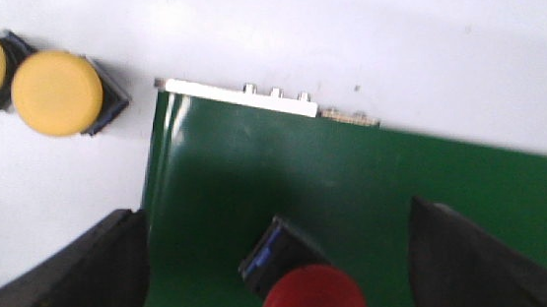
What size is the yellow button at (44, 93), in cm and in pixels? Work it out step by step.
True span: about 4.0 cm
Opposite edges: (12, 93), (102, 93)
Span in pixels = 102 - 12 = 90 px
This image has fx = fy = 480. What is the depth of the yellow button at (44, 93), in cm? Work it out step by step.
Distance = focal length * true span / span in pixels = 480 * 4.0 / 90 = 21.3 cm
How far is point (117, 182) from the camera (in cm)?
29.7
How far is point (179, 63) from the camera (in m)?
0.297
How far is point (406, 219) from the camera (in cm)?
25.3
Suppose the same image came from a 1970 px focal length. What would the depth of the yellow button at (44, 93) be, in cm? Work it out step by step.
Distance = focal length * true span / span in pixels = 1970 * 4.0 / 90 = 87.6 cm
